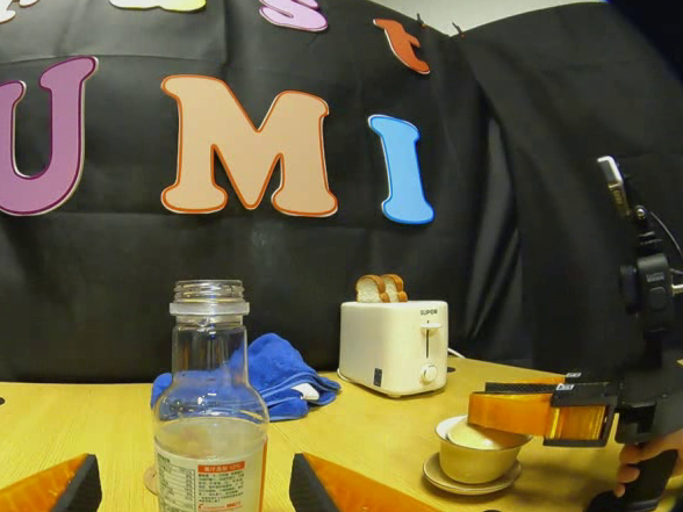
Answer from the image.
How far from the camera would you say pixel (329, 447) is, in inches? 13.6 inches
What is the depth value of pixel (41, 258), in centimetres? 44.5 centimetres
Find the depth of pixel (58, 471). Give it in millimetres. 86 millimetres
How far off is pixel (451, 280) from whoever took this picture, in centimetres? 88.9 centimetres
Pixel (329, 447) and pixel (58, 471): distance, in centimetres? 30.9 centimetres
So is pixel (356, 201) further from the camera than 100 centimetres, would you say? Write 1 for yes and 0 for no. 0
